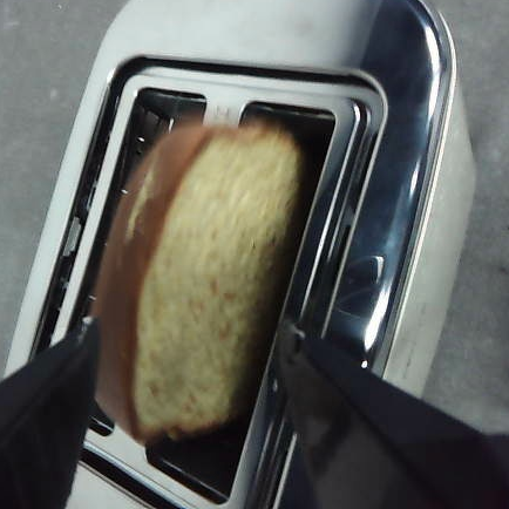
Does the toaster located at (334,52) lie left or right of the jaws?
Answer:
Right.
What is the remaining forward travel for the fingers to reach the toaster located at (334,52)?
Answer:
95 mm.
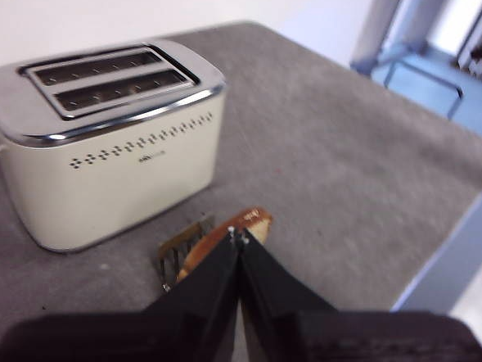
Does the toaster located at (105,134) lie left or right of the jaws?
Answer:
Left.
What is the remaining forward travel for the fingers to reach the toaster located at (105,134)?
Answer:
235 mm.
